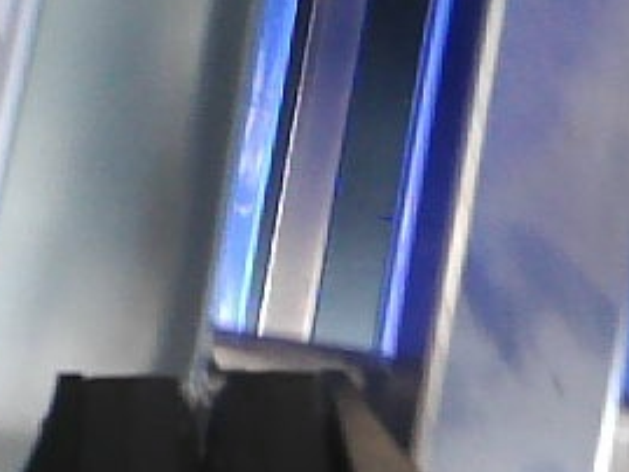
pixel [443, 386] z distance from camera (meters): 0.214
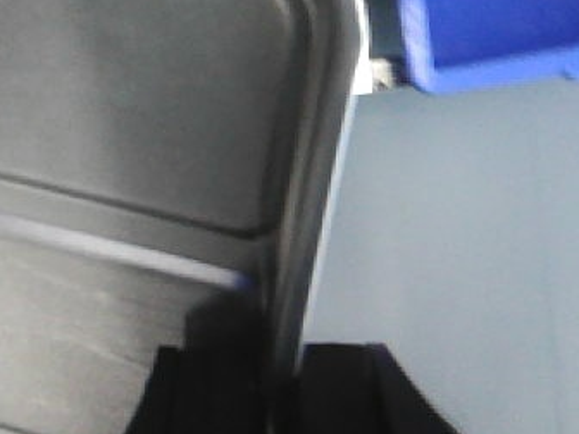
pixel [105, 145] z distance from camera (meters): 0.130
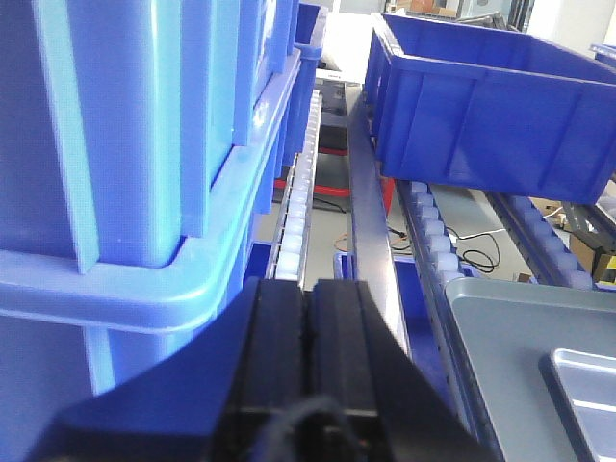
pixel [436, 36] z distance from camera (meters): 1.001
